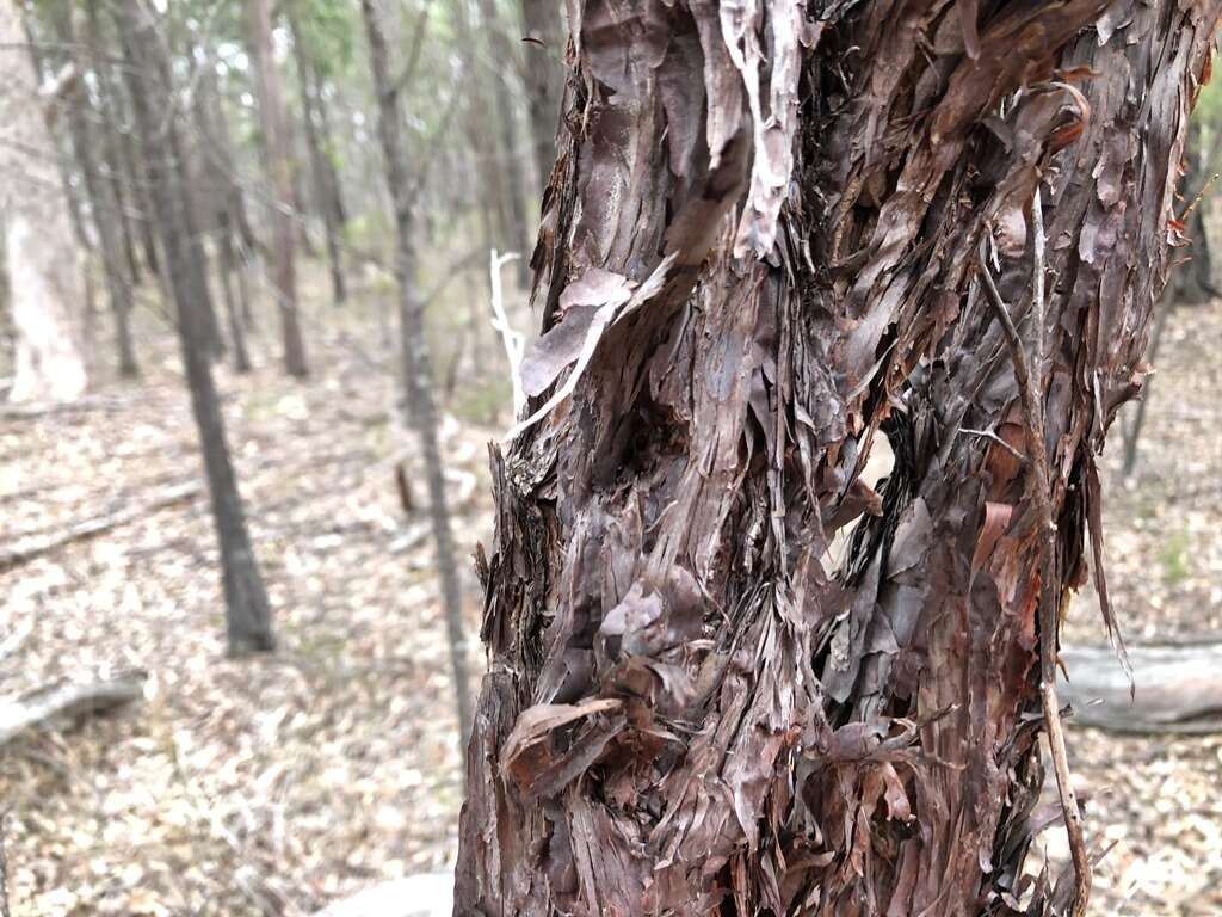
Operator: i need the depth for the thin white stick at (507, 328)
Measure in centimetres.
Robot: 43
